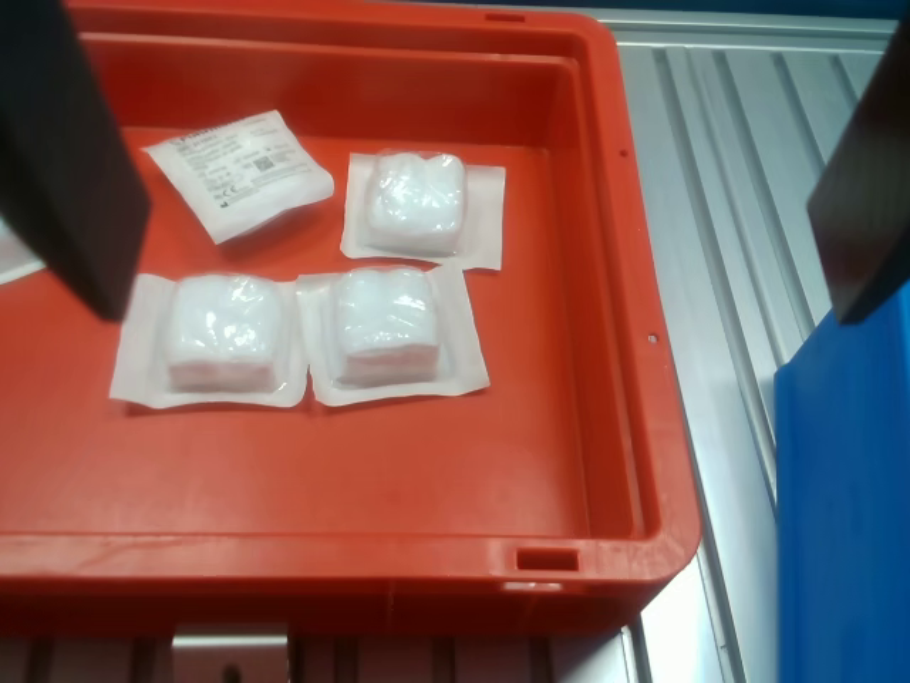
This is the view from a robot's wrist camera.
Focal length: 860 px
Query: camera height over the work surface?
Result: Roughly 36.7 cm.
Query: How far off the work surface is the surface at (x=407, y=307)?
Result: Roughly 3.2 cm.
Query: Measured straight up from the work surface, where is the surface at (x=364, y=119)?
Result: Roughly 1.7 cm.
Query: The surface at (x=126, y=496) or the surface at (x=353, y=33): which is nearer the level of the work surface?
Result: The surface at (x=126, y=496).
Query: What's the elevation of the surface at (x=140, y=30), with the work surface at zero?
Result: Roughly 6.6 cm.
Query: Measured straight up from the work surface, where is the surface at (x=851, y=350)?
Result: Roughly 7.7 cm.
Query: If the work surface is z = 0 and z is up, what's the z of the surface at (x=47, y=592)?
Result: Roughly 6.1 cm.
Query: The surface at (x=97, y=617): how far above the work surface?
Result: Roughly 3.0 cm.
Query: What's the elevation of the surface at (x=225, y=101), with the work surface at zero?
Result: Roughly 2.4 cm.
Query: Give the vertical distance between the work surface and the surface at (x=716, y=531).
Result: Roughly 0.0 cm.
